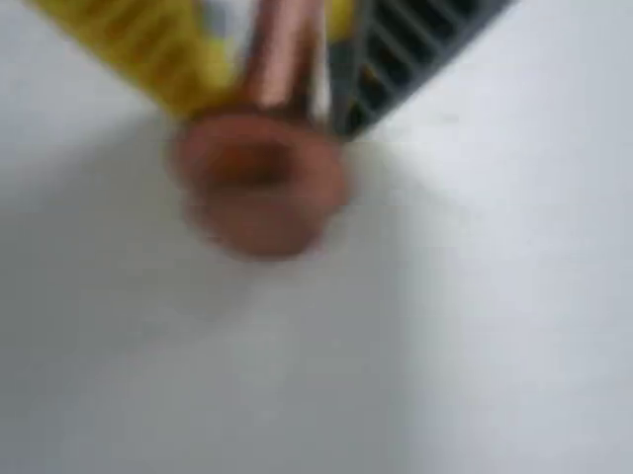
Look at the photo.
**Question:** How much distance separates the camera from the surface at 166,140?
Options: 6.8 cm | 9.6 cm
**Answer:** 9.6 cm

